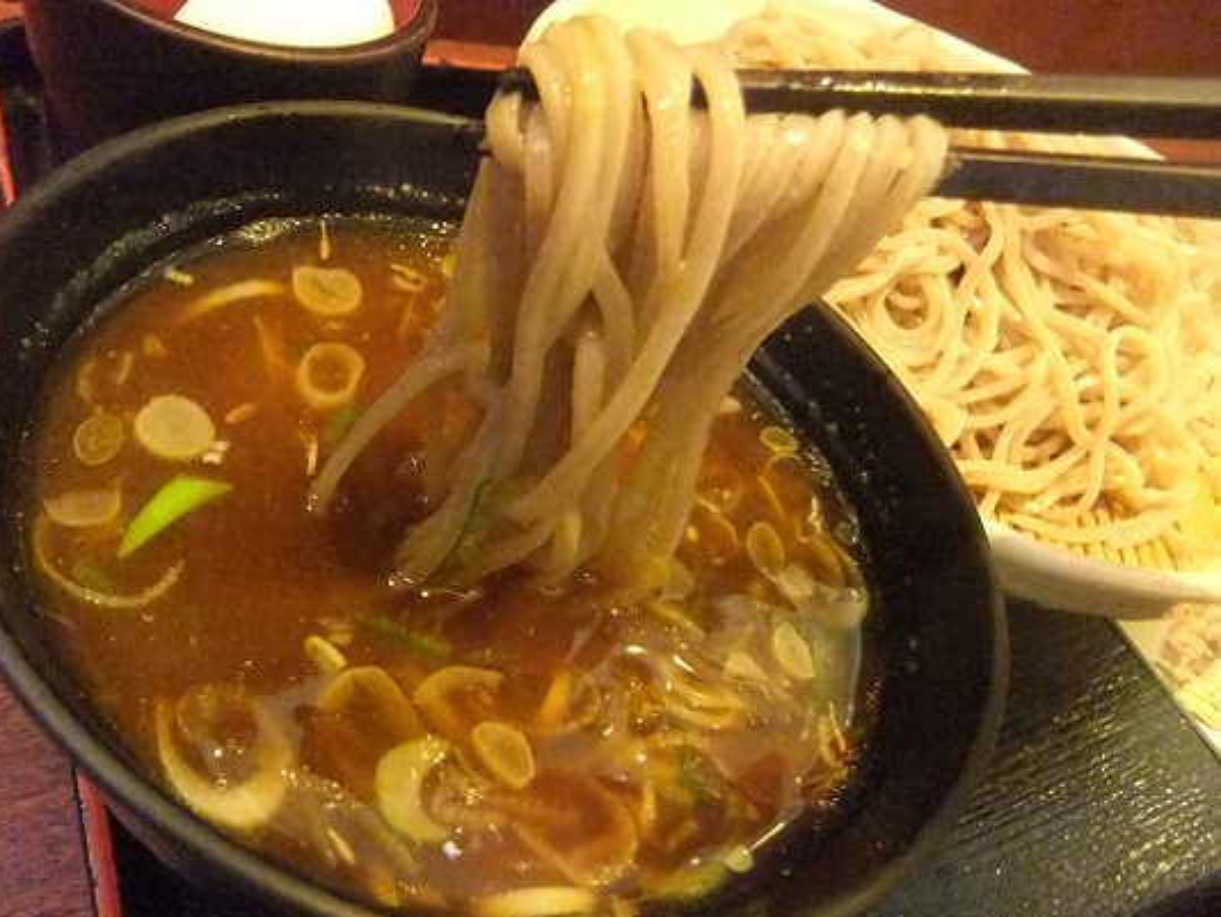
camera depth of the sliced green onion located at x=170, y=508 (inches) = 10.0
